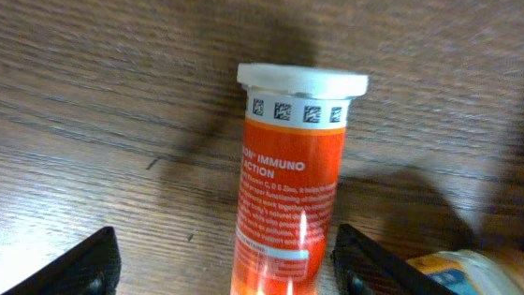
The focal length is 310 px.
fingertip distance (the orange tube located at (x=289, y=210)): 2.7 centimetres
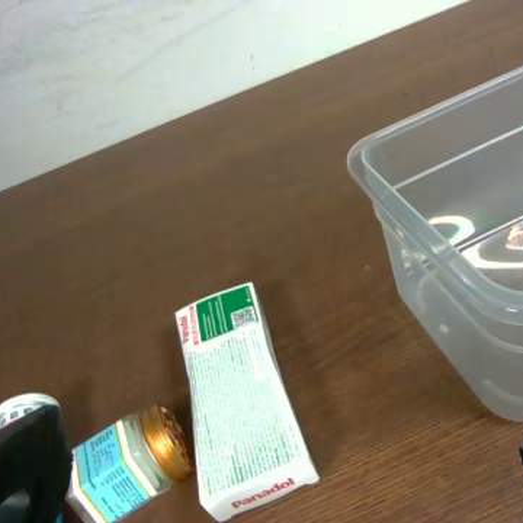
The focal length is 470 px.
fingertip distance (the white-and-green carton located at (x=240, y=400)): 13.9 centimetres
